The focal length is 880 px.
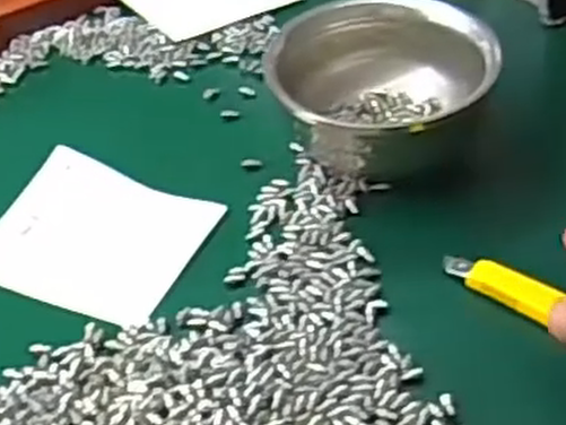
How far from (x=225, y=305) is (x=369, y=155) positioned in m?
0.11

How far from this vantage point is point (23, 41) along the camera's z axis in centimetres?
64.1

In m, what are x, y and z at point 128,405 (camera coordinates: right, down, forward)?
(-0.067, 0.085, 0.398)

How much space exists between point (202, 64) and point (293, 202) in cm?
15.9

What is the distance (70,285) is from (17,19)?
0.25 metres

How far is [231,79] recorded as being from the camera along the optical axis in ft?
1.92

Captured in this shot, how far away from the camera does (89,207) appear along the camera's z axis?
0.50 meters

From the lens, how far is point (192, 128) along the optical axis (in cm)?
55.5

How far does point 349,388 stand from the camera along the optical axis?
0.39m

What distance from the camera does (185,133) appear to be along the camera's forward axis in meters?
0.55

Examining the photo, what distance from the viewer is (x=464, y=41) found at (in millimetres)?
485

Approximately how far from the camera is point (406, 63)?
19.66 inches

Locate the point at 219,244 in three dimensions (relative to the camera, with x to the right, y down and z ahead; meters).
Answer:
(-0.032, 0.017, 0.472)

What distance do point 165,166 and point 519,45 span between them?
0.949 ft

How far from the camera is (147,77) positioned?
0.60 m

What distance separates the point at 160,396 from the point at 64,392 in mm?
45

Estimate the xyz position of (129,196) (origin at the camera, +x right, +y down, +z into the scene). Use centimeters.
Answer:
(-8.4, -0.9, 50.5)
